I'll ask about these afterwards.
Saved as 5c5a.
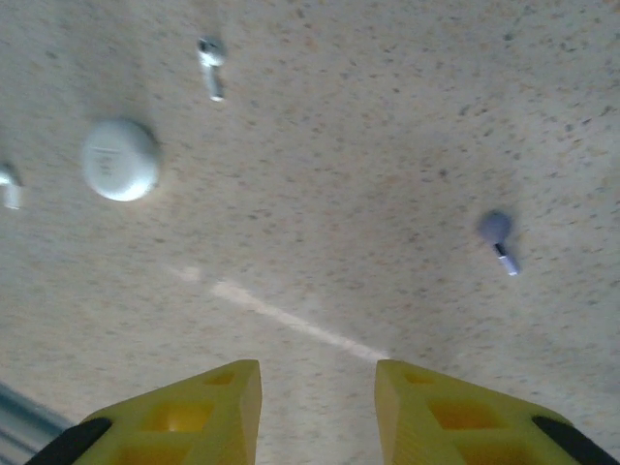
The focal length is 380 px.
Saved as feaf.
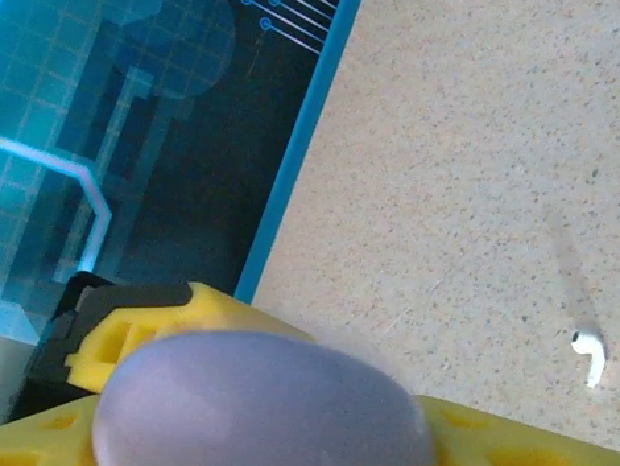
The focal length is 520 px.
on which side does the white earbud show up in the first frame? Left.
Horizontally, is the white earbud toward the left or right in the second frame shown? Right.
